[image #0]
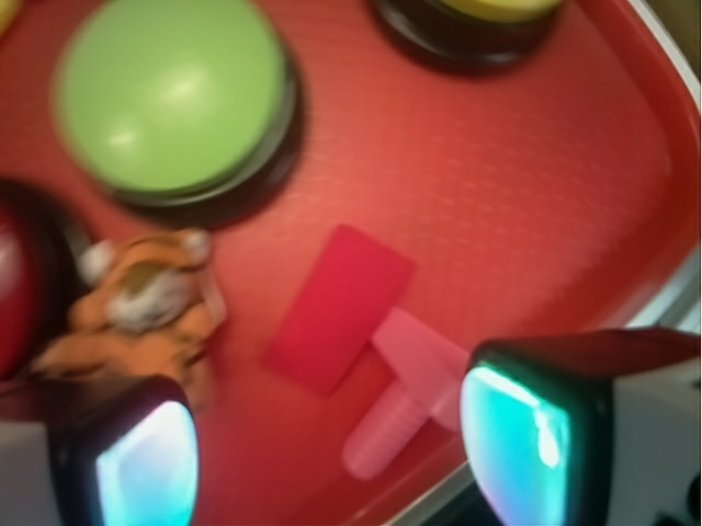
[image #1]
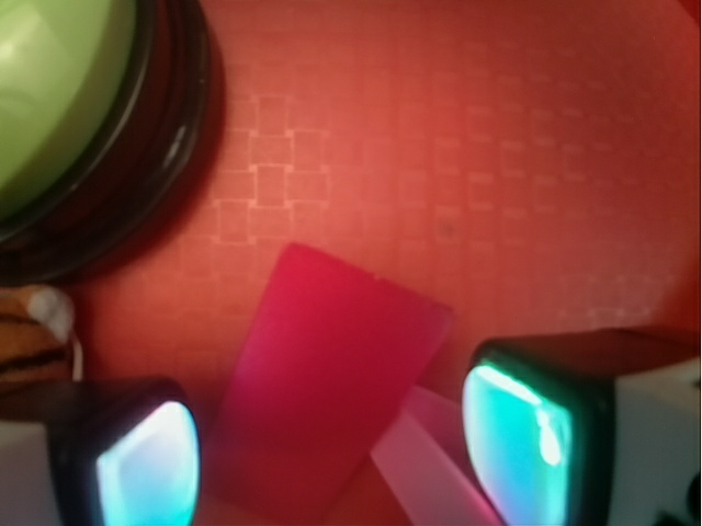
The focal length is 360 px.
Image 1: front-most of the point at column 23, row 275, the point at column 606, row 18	the point at column 23, row 275
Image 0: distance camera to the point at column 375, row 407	0.133 meters
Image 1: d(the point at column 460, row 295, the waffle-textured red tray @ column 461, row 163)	0.031 meters
